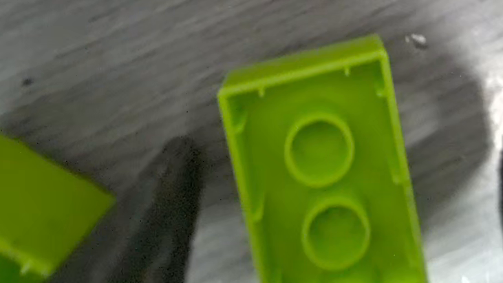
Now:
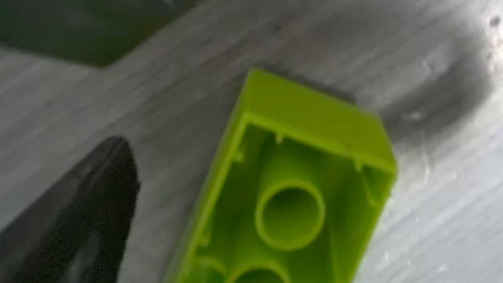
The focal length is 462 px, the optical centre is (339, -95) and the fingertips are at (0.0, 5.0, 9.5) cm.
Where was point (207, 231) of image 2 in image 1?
out of view
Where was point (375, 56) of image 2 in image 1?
[136, 131]
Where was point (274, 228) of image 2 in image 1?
out of view
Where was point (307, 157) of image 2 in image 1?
out of view
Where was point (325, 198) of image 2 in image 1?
out of view
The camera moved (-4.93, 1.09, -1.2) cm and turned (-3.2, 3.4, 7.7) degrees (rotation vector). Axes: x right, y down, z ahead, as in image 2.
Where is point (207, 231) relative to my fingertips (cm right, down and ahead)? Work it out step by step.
In image 1: out of view, so can't triangulate
Depth by eye ≈ 8.7 cm
Right of the camera ≈ -2.5 cm
Down from the camera ≈ 5.8 cm
From the fingertips = (right, down, depth) − fingertips = (-2.5, 5.8, 8.7) − (0.0, 5.0, 9.5) = (-2.5, 0.8, -0.8) cm
Between the fingers? maybe
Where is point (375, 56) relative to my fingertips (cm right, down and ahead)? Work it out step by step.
In image 1: (136, 131)
Lens distortion: small
With the camera's turn undone = (136, 131) rotated by (3.2, -3.4, -7.7) degrees = (139, 132)
Shift in x = 139 − 375 = -236 px
Pixels from centre = 139 − 339 = -200 px
Depth = (focal length × move right − pixels from centre × move ahead) ÷ shift = (462 × (-4.93) − (-200) × (-1.2)) ÷ (-236) = (-2277.66 − 240) ÷ (-236) = -2517.66 ÷ (-236) = 10.7 cm
Right of the camera ≈ 0.8 cm
Down from the camera ≈ 3.3 cm
From the fingertips = (right, down, depth) − fingertips = (0.8, 3.3, 10.7) − (0.0, 5.0, 9.5) = (0.8, -1.7, 1.2) cm
Between the fingers? no
